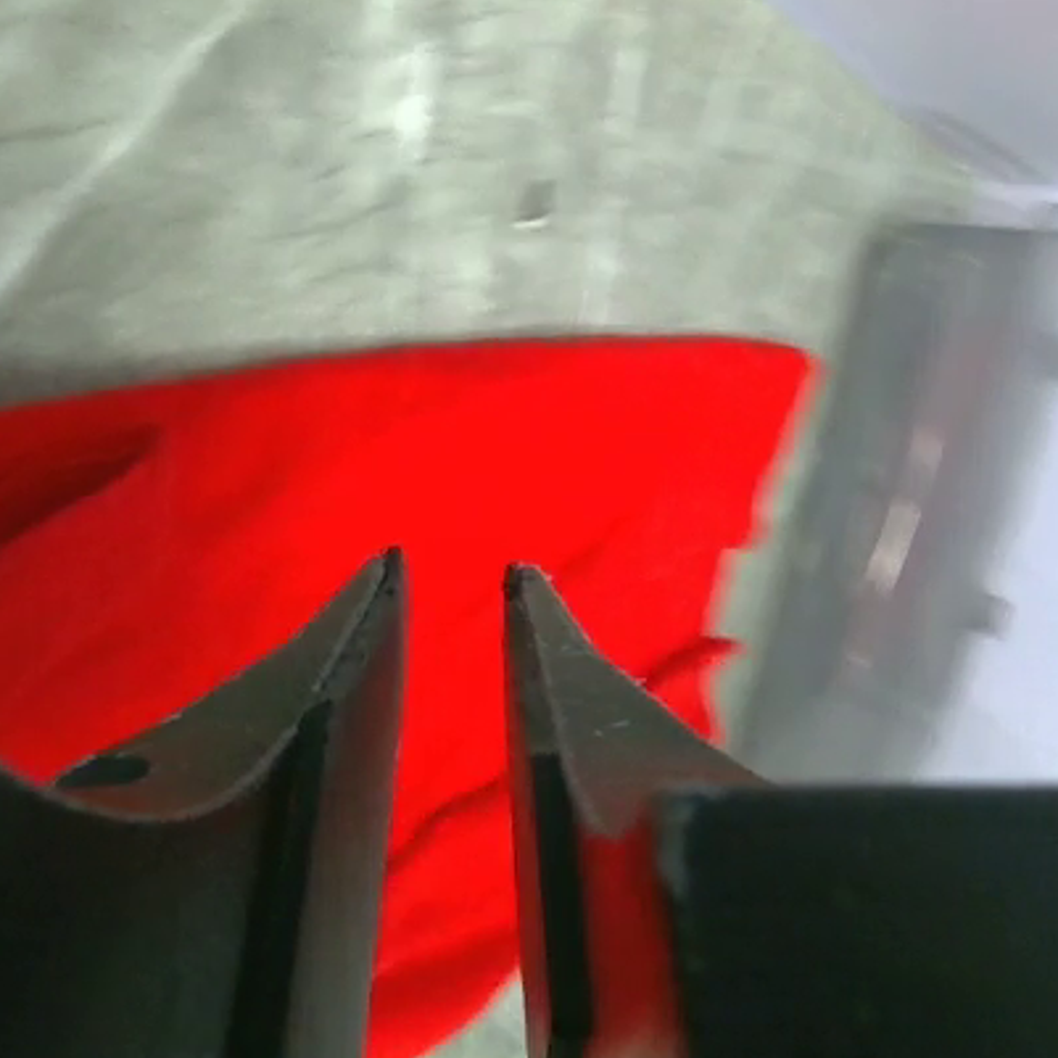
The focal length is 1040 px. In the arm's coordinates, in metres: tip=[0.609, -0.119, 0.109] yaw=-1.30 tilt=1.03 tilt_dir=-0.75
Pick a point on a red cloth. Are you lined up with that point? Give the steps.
Red cloth: pixel (14, 584)
Spot straight below the gripper: (118, 454)
Gap right in the picture ≈ -0.026 m
Gap up in the picture ≈ -0.014 m
Picture right, in the arm's axes = (cos(yaw), sin(yaw)) = (cos(-1.30), sin(-1.30)) = (0.267, -0.964)
Picture up, in the arm's axes = (-sin(yaw), cos(yaw)) = (0.964, 0.267)
Move = gap right · picture right + gap up · picture up = -0.026 · (0.267, -0.964) + (-0.014) · (0.964, 0.267) = (-0.020, 0.021) m
Goal = tip + move = (0.609, -0.119) + (-0.020, 0.021) = (0.589, -0.098) m
Distance to move = √((-0.020)² + 0.021²) = 0.029 m
Lined up (within 0.02 m)? 0.029 ≥ 0.02, so no
